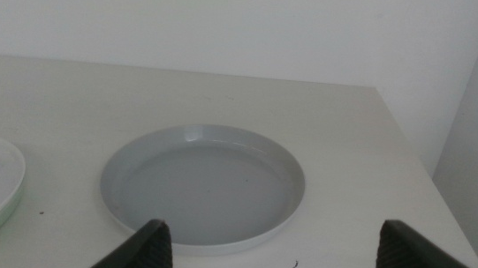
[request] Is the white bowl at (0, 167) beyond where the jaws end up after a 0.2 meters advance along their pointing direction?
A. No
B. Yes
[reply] B
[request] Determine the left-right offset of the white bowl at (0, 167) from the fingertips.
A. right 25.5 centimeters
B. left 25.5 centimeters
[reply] B
